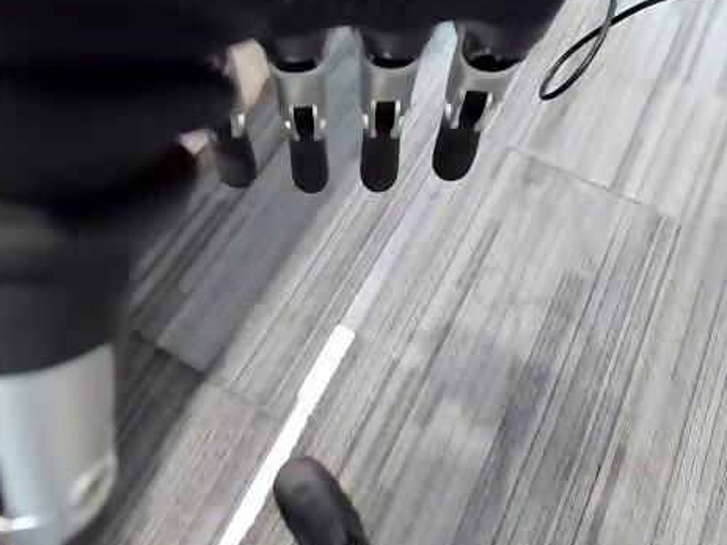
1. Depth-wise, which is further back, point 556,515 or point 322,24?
The farther one is point 556,515.
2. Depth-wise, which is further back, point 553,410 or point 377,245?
The farther one is point 377,245.
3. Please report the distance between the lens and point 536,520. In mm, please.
Approximately 527 mm.
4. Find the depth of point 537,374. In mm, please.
About 580 mm from the camera.
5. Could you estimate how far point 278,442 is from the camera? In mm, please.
572 mm from the camera.
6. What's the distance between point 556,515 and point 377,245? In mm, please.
Looks like 377 mm.
